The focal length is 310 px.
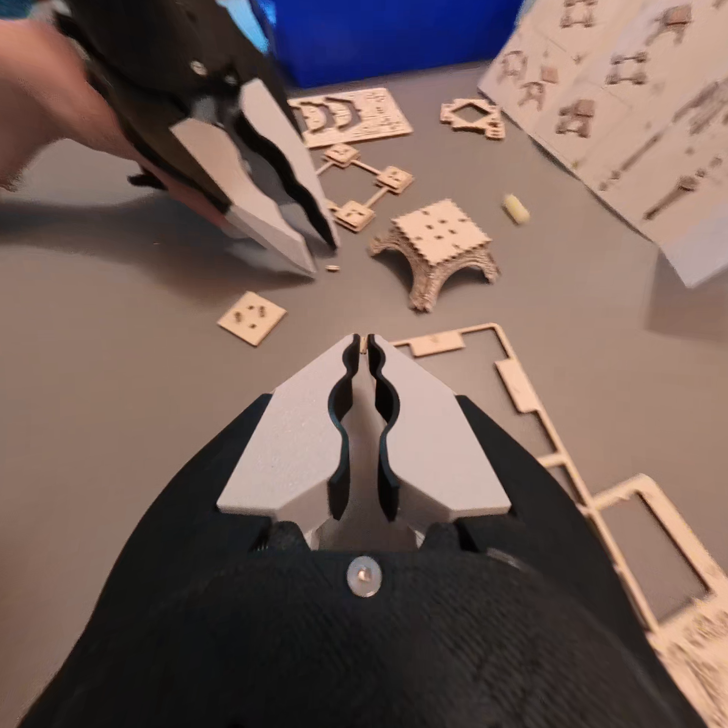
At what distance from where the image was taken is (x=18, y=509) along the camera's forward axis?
153mm

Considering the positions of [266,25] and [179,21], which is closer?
[179,21]

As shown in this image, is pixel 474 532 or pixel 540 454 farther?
pixel 540 454

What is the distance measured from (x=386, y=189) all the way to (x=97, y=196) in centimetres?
24.4

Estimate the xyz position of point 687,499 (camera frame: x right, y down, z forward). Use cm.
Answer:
(16.9, 7.1, 16.0)

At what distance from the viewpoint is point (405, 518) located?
74mm

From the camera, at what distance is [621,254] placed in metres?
0.24

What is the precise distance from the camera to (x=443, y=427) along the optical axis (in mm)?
83

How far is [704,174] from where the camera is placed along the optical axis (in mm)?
215

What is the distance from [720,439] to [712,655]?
107mm

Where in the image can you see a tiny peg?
[364,346]

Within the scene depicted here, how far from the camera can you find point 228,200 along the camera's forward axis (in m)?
0.17

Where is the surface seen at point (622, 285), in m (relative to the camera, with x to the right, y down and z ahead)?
(0.189, -0.057, 0.223)

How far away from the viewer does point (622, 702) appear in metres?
0.04

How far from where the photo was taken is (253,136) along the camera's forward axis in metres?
0.18

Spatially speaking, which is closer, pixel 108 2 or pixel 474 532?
pixel 474 532

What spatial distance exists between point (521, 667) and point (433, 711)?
13 mm

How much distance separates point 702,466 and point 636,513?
0.170ft
